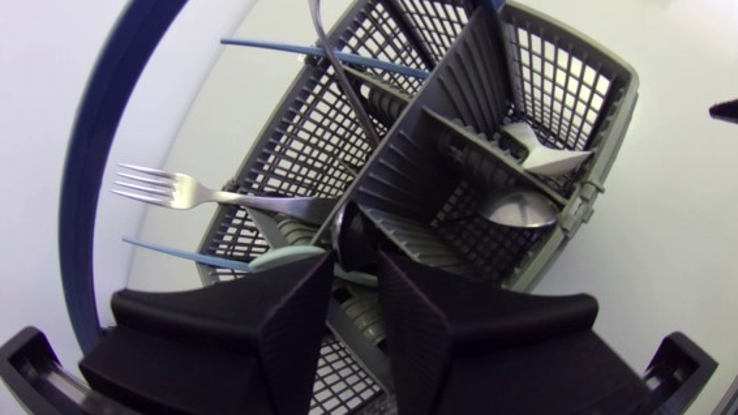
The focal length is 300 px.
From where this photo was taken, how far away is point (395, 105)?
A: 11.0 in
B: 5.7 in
B
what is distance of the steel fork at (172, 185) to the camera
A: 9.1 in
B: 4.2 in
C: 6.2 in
C
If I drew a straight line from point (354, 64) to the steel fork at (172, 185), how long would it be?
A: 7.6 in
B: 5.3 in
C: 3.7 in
B
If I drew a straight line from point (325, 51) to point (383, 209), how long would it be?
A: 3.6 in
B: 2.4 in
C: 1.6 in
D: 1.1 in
A
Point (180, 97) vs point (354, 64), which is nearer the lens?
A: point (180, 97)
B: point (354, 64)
B
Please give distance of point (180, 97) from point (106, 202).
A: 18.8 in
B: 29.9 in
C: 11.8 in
C
